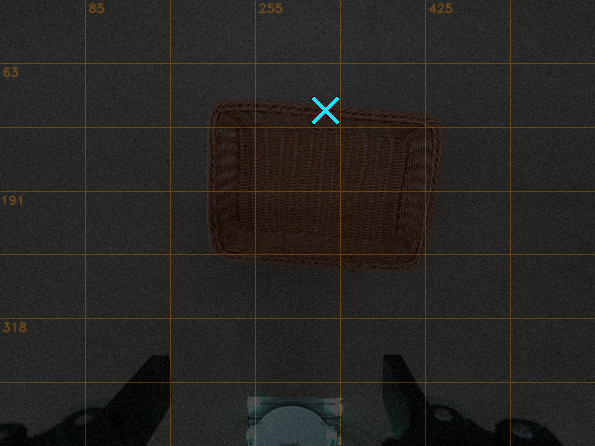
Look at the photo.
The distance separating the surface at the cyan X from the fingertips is 41.4cm.
